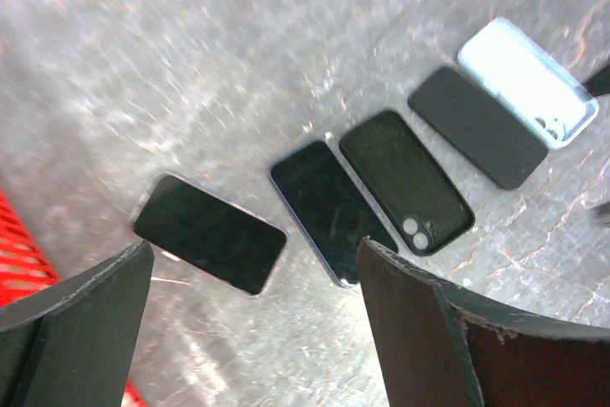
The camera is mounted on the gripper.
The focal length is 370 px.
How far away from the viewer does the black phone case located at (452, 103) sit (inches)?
15.7 in

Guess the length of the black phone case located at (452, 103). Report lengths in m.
0.147 m

